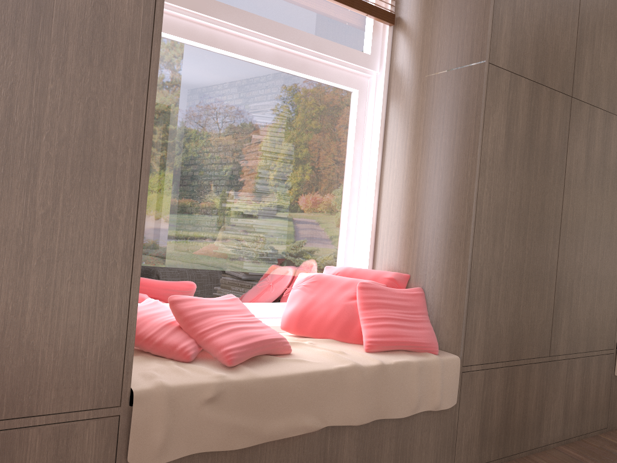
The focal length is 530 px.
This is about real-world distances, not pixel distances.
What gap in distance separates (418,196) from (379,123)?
47 centimetres

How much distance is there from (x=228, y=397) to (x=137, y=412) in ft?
0.92

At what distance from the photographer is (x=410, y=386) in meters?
2.10

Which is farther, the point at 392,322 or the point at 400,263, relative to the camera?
the point at 400,263

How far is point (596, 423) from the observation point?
3014mm

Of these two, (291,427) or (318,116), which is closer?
(291,427)

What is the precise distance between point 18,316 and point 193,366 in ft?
1.89

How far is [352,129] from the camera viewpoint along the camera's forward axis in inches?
111

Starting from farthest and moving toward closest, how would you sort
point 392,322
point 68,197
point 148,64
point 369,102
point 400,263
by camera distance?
point 369,102
point 400,263
point 392,322
point 148,64
point 68,197

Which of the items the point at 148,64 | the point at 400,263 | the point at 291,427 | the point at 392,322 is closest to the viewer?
the point at 148,64

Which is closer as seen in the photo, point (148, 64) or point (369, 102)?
point (148, 64)

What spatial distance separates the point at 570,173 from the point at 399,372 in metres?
1.46

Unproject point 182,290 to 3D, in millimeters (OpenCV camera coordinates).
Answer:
(-545, 255, 2318)

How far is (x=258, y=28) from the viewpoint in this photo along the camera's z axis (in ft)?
7.80

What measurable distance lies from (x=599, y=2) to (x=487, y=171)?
129 centimetres

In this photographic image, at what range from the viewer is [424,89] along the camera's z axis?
101 inches

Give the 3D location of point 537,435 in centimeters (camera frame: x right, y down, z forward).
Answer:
(115, 102, 267)

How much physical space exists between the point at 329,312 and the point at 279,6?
1.41 metres

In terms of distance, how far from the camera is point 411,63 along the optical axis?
105 inches

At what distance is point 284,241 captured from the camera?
8.54 feet

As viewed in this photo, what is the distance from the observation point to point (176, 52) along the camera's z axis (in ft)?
7.38

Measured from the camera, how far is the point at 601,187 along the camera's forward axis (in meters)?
2.91

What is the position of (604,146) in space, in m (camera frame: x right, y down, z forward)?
(1.61, -0.46, 2.91)
